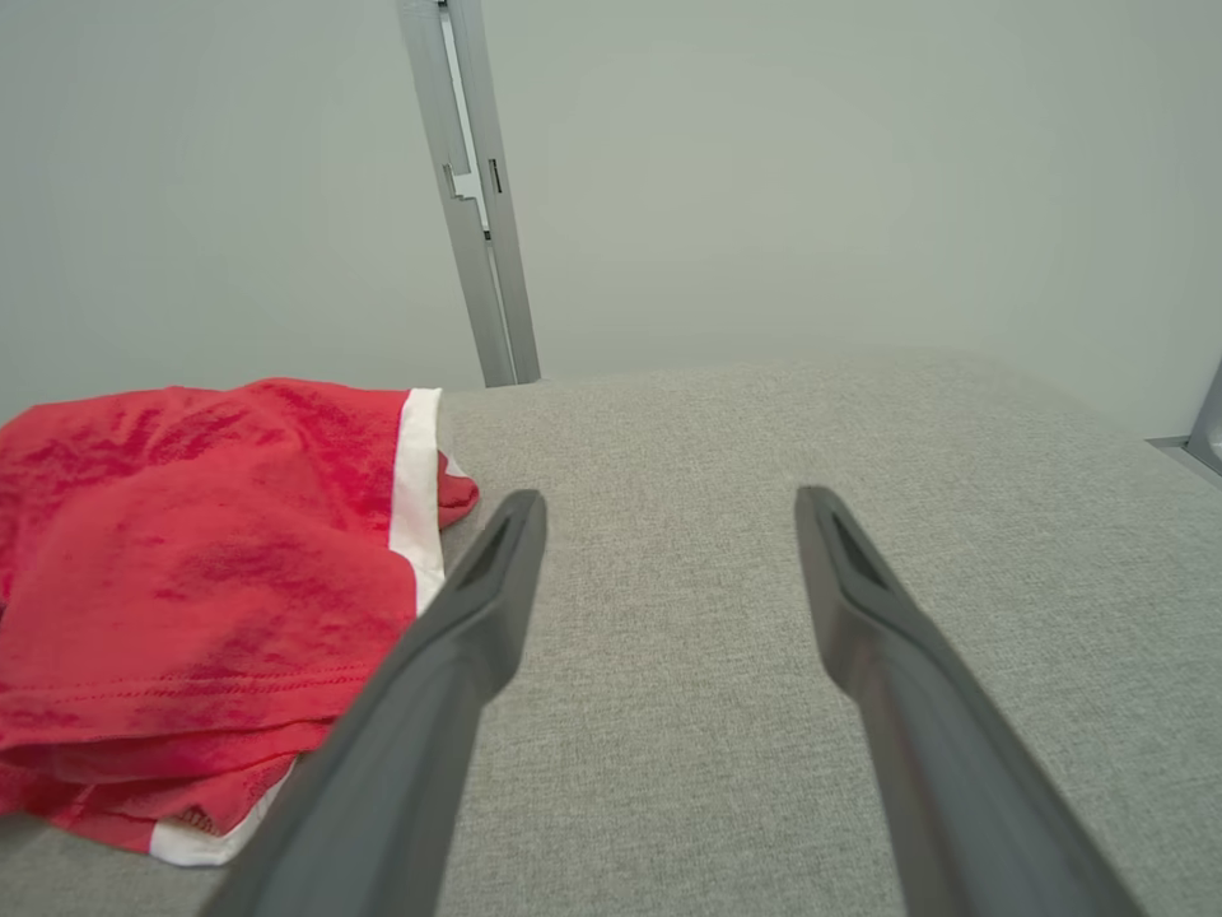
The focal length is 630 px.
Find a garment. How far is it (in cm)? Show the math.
Position in the image: (177, 559)
Endpoints: (155, 857), (214, 392)
Size in the image = sqrt((214 - 155)^2 + (857 - 392)^2) = 469 px
True size ≈ 16.3 cm
Depth = focal length * true size / size in the image = 630 * 16.3 / 469 = 21.9 cm
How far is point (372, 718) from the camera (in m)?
0.067
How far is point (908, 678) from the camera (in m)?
0.073
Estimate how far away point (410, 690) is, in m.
0.071
